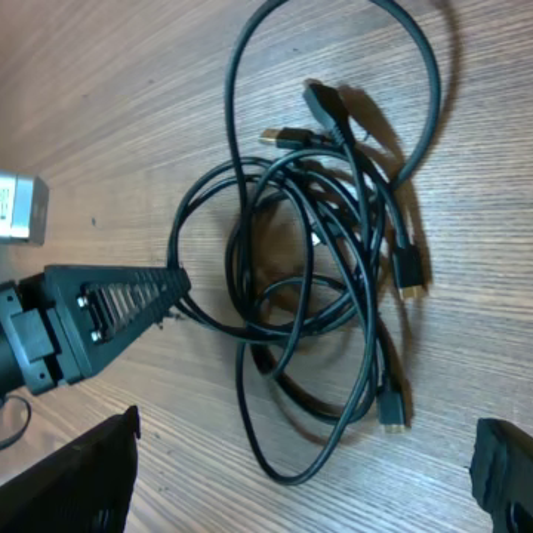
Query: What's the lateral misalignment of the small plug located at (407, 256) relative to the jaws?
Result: Around 4.9 cm to the right.
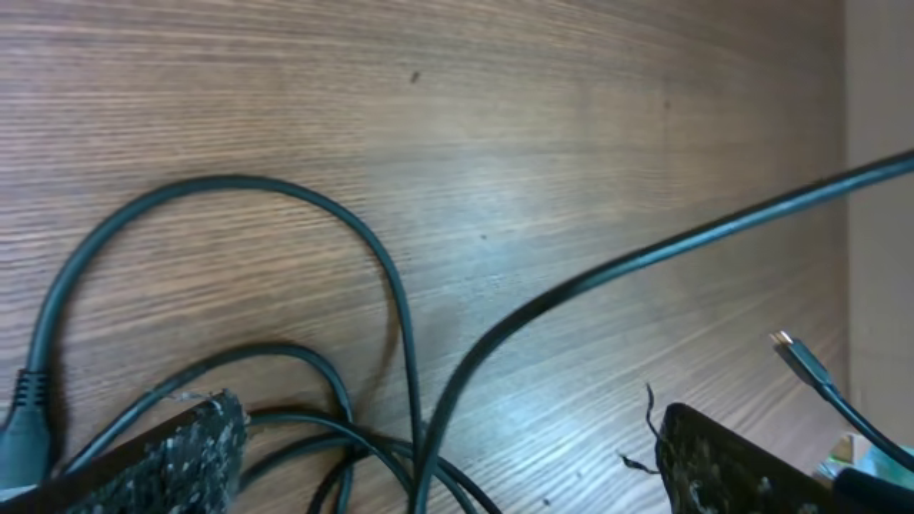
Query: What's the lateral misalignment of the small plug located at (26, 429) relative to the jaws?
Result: Around 14.2 cm to the left.
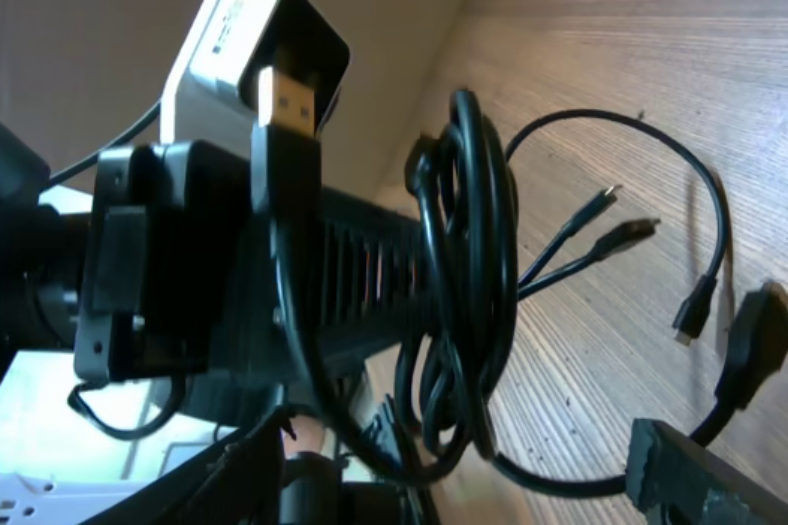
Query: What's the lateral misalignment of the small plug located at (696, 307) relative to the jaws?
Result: Around 14.2 cm to the right.
